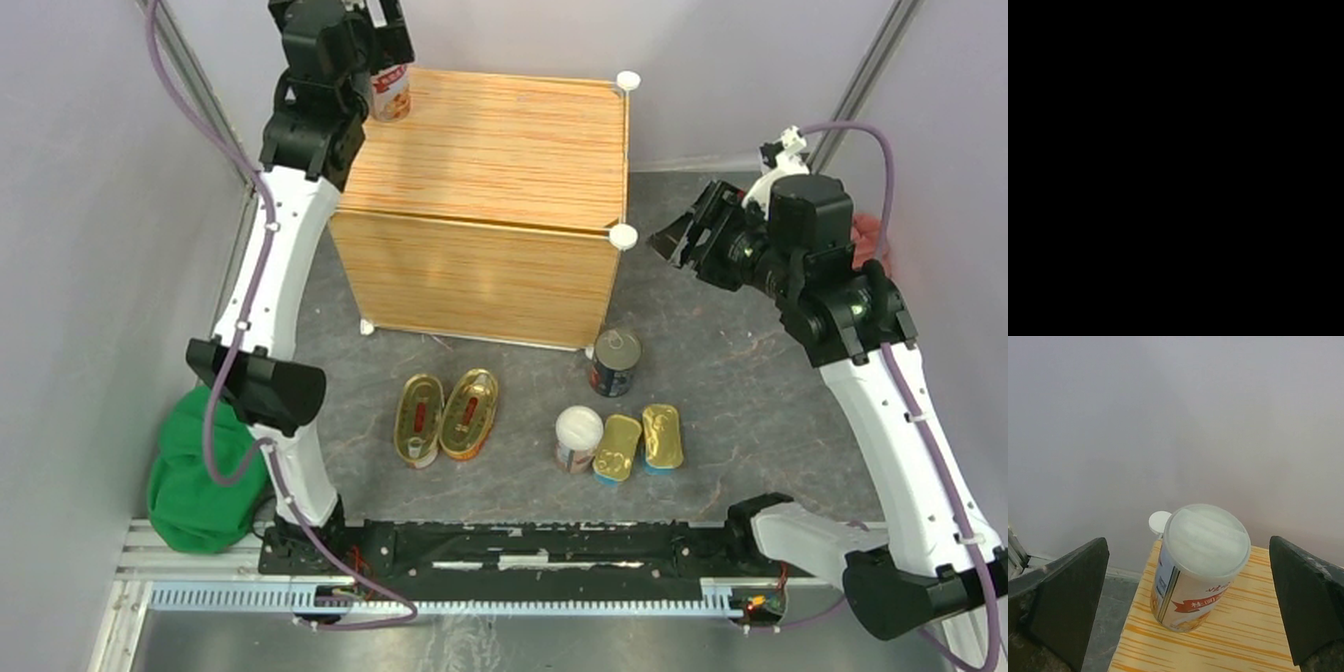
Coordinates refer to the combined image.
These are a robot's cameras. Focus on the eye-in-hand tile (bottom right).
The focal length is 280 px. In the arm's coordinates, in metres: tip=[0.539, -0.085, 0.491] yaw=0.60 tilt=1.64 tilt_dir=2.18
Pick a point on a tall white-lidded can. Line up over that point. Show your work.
Tall white-lidded can: at (1201, 564)
Spot straight below the gripper: (1170, 643)
Gap right in the image ≈ 0.015 m
Gap up in the image ≈ 0.018 m
Image right, in the arm's axes = (cos(yaw), sin(yaw)) = (cos(0.60), sin(0.60)) = (0.825, 0.565)
Image up, in the arm's axes = (-sin(yaw), cos(yaw)) = (-0.565, 0.825)
Move = gap right × image right + gap up × image up = 0.015 × (0.825, 0.565) + 0.018 × (-0.565, 0.825) = (0.002, 0.023) m
Goal = tip + move = (0.539, -0.085) + (0.002, 0.023) = (0.541, -0.062) m
Length of the move = √(0.002² + 0.023²) = 0.023 m
Lined up before moving (within 0.02 m)? 0.023 ≥ 0.02, so no
